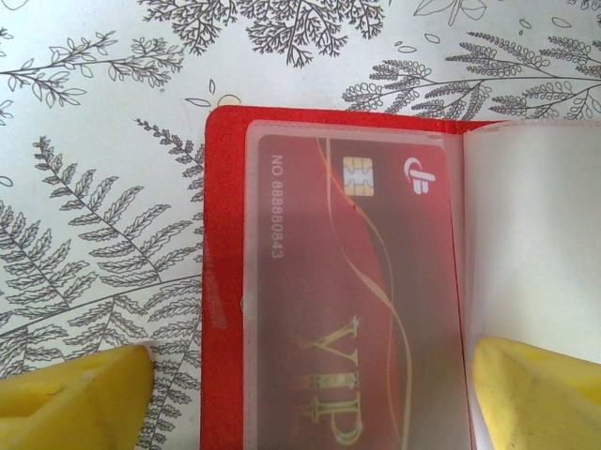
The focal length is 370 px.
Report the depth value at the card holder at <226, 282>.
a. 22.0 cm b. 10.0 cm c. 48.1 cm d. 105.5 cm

b.

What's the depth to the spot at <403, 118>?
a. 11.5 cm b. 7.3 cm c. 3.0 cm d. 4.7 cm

a.

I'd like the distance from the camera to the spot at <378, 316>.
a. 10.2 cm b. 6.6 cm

a.

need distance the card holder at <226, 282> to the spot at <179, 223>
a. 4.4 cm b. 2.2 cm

b.

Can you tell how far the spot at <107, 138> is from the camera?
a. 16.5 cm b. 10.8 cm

b.

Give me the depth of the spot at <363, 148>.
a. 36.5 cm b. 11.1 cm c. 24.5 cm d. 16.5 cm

b.

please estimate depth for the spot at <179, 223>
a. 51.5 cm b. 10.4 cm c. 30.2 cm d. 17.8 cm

b.

